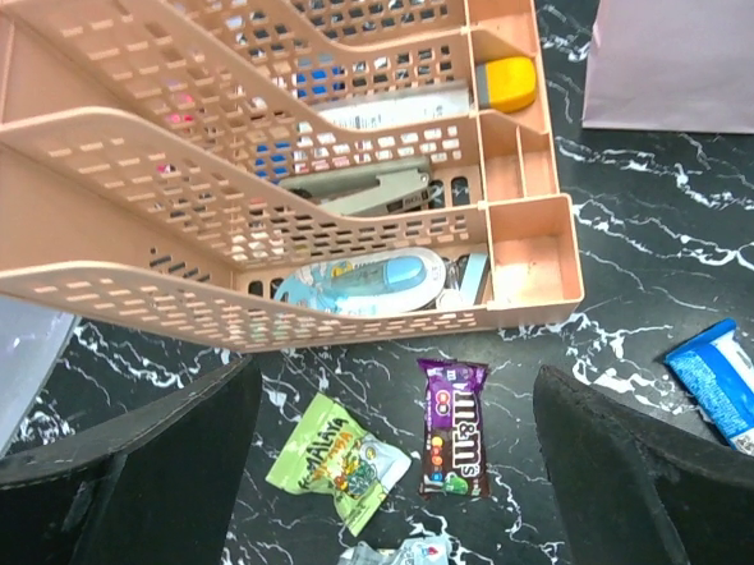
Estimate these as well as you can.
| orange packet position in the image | Not in frame. |
